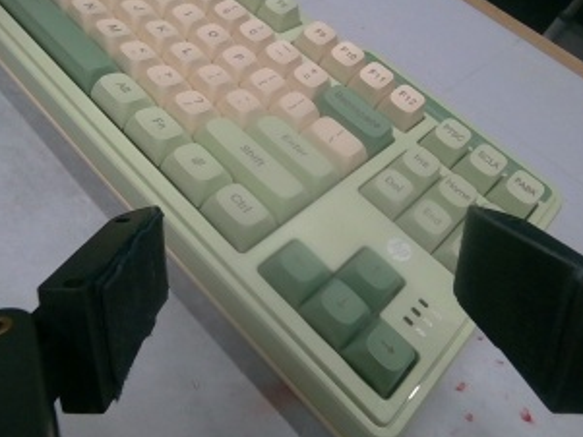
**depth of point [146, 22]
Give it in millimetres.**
~196 mm.

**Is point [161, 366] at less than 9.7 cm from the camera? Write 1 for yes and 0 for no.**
0

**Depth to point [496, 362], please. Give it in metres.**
~0.174 m.

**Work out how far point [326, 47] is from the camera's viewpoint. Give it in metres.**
~0.211 m.

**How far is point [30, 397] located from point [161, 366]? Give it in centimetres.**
~8.9 cm.

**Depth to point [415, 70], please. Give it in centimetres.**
~29.7 cm.

